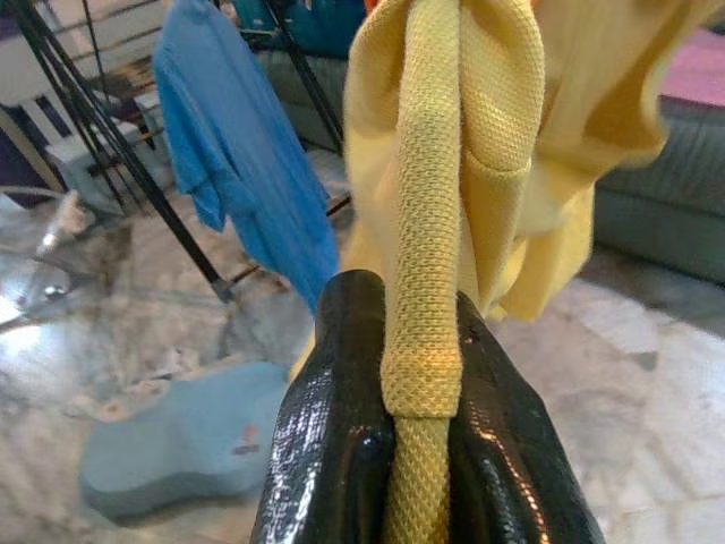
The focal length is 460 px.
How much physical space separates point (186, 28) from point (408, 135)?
0.692 m

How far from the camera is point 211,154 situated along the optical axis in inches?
24.00

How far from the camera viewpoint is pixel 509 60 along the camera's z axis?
0.078 metres

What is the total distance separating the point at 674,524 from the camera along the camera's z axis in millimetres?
748

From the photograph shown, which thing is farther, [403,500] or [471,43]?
[471,43]

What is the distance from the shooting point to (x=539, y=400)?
0.209 ft

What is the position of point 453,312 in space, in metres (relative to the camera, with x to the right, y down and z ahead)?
(0.012, 0.006, 0.062)

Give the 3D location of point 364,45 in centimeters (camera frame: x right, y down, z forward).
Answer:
(0.0, -4.5, 9.0)

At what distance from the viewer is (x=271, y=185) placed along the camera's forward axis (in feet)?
2.512

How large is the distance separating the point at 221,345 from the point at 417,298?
47.85 inches

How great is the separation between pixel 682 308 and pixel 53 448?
1.483 metres

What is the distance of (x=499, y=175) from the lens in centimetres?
8.1

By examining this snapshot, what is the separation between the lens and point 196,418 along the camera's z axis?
95.0 centimetres

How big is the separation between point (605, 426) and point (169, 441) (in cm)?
86.6

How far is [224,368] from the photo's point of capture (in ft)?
3.720

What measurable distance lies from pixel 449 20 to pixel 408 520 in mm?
74

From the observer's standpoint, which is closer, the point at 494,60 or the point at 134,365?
the point at 494,60

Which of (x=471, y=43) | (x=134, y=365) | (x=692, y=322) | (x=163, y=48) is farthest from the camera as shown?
(x=134, y=365)

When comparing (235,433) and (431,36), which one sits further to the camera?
(235,433)

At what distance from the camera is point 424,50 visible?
0.073 metres

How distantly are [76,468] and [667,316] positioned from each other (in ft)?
4.476

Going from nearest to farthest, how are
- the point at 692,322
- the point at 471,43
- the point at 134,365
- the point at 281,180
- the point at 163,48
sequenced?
the point at 471,43
the point at 163,48
the point at 281,180
the point at 692,322
the point at 134,365

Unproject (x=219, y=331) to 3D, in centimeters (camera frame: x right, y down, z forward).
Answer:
(-39.4, 16.6, 123.4)
